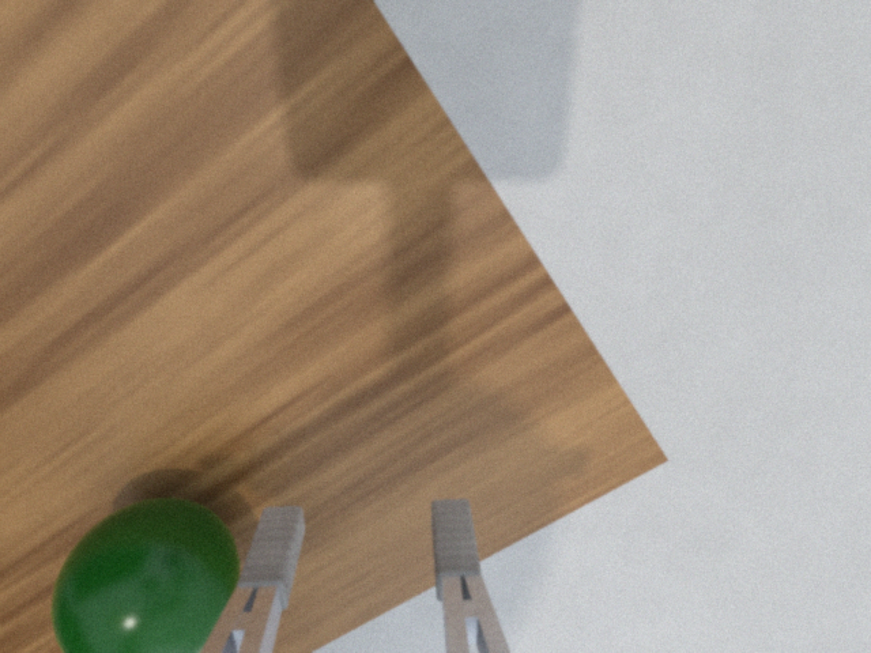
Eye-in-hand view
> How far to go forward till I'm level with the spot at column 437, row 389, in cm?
About 3.0 centimeters, forward only.
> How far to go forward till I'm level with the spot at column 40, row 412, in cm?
About 3.3 centimeters, forward only.
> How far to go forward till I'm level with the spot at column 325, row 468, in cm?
About 3.0 centimeters, forward only.
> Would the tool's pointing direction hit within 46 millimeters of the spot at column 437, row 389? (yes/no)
Yes
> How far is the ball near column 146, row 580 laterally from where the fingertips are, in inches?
2.0 inches to the left, roughly.
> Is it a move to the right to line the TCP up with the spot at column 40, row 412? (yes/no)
No
